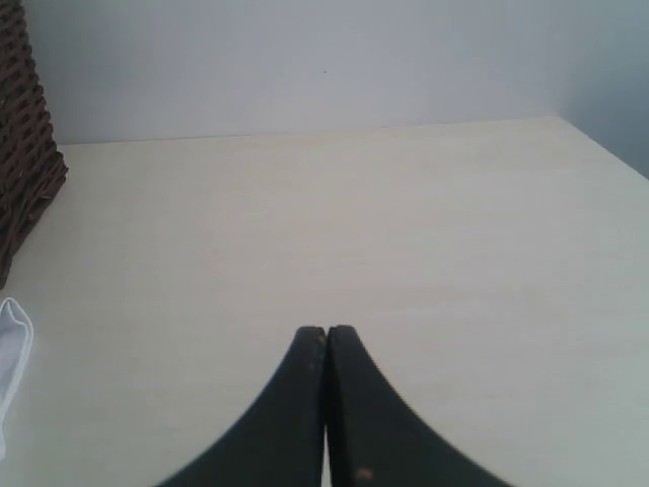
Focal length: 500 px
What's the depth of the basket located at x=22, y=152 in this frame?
461 mm
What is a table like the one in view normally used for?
It is used for putting things on while working or eating.
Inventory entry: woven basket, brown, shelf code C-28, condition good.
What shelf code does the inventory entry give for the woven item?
The shelf code is C-28.
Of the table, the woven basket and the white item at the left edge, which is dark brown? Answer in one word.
Basket
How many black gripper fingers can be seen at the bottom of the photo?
There are two black gripper fingers.
